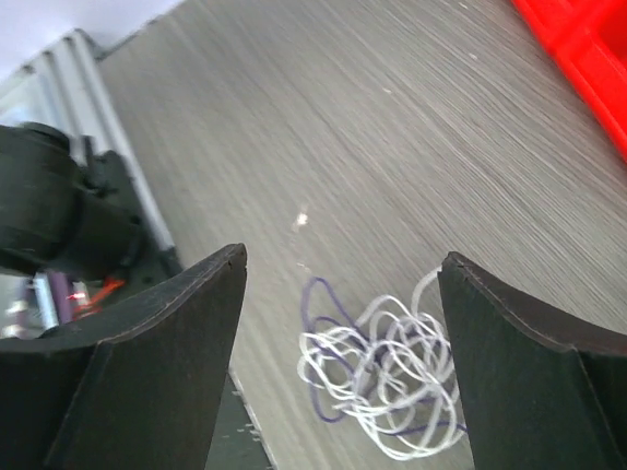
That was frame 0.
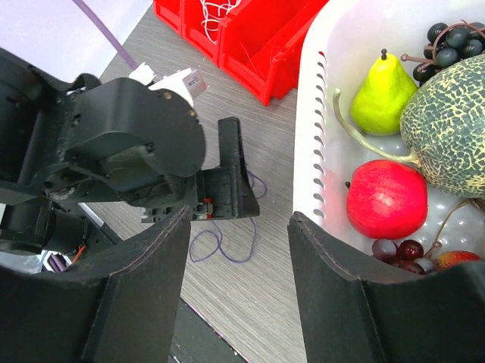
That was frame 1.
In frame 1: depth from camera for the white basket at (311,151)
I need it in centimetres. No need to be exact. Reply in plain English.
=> It's about 22 cm away.
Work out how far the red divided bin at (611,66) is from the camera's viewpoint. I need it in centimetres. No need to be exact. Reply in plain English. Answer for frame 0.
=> Roughly 25 cm.
